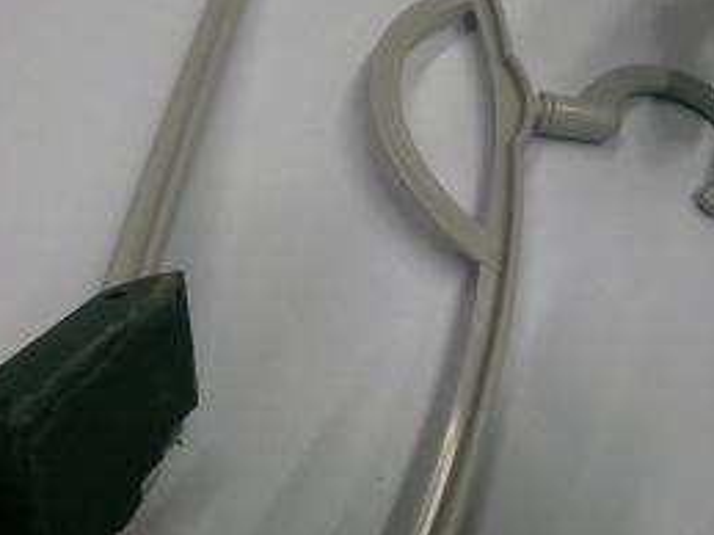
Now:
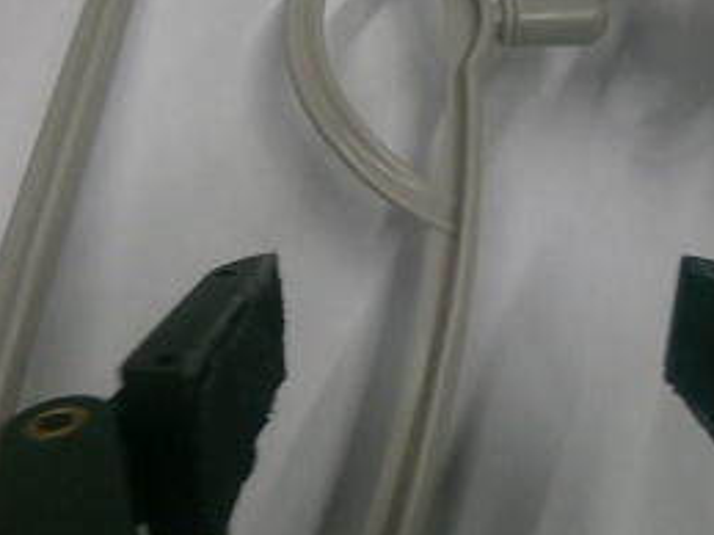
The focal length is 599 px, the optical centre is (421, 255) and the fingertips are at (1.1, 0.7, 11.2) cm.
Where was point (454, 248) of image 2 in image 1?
[501, 284]
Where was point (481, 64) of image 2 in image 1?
[524, 144]
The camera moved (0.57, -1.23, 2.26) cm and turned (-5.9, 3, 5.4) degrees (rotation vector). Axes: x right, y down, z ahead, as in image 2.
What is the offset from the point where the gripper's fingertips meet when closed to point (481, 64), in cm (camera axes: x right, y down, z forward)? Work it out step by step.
In image 1: (524, 144)
Lens distortion: small
With the camera's turn undone = (524, 144) rotated by (5.9, -3, -5.4) degrees = (480, 72)
Parallax in y = 72 - 64 = 8 px, too small to triangulate
Depth by eye ≈ 16.6 cm
Right of the camera = (x - centre x) × depth / focal length = (481 - 421) × 16.6 / 599 = 1.7 cm
Down from the camera = (y - centre y) × depth / focal length = (64 - 255) × 16.6 / 599 = -5.3 cm
Offset = (right, down, depth) - fingertips = (1.7, -5.3, 16.6) - (1.1, 0.7, 11.2) = (0.6, -6.0, 5.4) cm
Between the fingers? no
